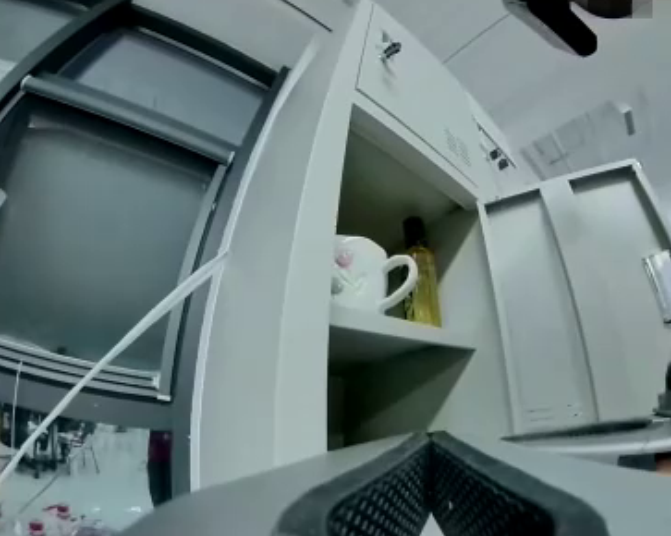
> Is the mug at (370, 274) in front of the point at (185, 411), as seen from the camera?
Yes
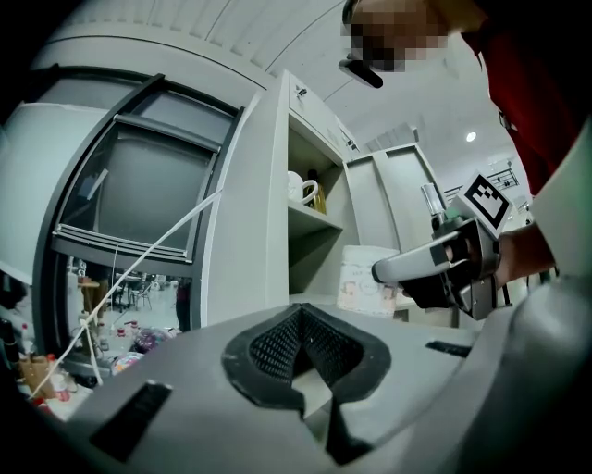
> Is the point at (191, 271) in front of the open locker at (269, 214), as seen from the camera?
No
